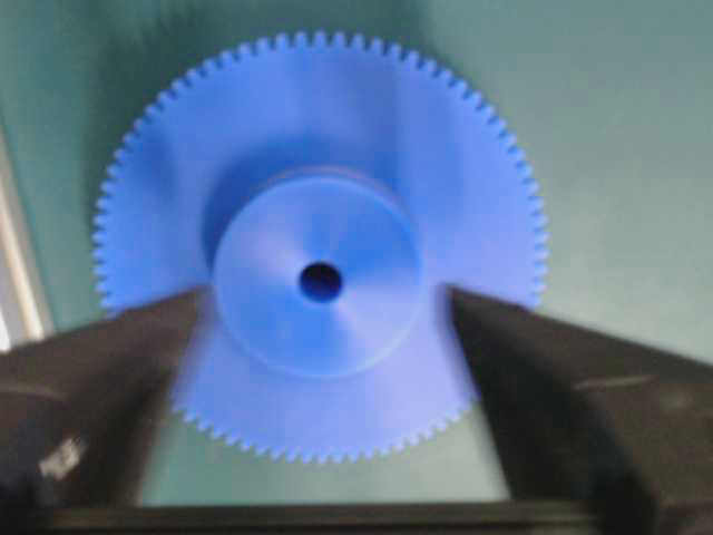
Q1. Give the depth of the large gear relative to the camera. Measure in centimeters.
A1. 18.7 cm

Q2. the large gear, width
Measure in centimeters.
A2. 9.9 cm

